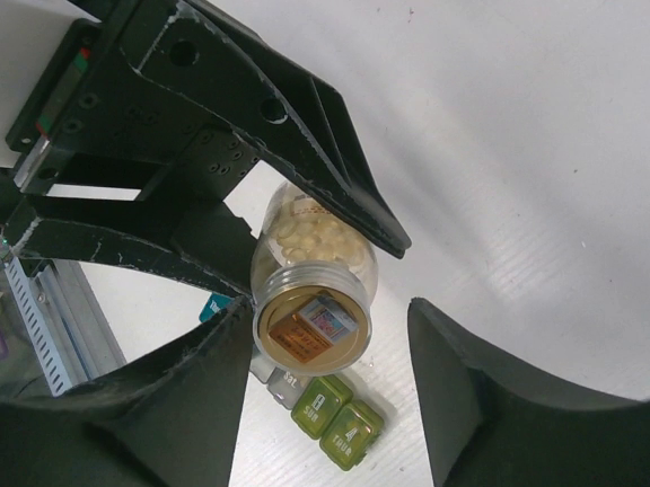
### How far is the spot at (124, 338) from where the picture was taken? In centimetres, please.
Approximately 44.6 cm.

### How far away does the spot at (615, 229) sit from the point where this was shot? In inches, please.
Approximately 10.0 in.

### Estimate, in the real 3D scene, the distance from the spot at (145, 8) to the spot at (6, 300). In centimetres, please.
Approximately 60.0 cm.

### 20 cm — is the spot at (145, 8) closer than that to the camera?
Yep.

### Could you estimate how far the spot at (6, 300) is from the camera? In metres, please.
Approximately 0.571 m.

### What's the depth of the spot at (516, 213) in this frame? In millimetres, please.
Approximately 282 mm.

